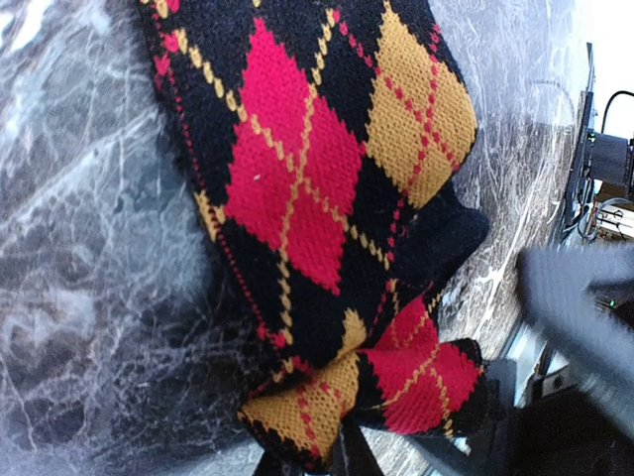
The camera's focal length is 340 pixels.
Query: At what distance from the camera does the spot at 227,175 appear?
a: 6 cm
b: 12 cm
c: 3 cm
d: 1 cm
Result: a
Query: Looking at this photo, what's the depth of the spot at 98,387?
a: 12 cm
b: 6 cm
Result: b
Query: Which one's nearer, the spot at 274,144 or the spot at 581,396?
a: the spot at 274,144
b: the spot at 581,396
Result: a
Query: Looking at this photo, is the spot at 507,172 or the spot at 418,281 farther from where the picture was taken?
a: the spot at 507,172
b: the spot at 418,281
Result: a
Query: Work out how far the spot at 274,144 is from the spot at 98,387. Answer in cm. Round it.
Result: 6 cm
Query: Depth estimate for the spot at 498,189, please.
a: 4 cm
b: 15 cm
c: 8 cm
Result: b
